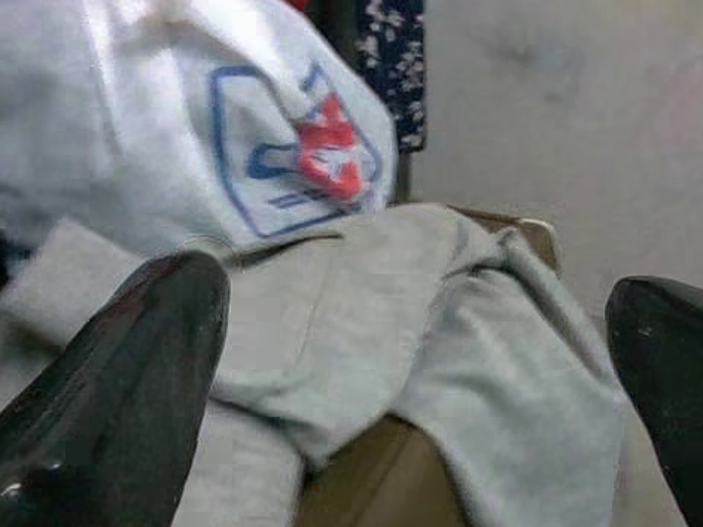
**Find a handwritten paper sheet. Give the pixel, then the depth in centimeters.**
There isn't a handwritten paper sheet in this view.

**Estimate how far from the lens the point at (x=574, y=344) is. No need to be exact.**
I'd say 34 cm.

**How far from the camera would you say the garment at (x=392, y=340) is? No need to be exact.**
The garment at (x=392, y=340) sits about 27 cm away.

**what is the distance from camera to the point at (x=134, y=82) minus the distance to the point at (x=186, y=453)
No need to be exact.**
It's 21 cm deeper.

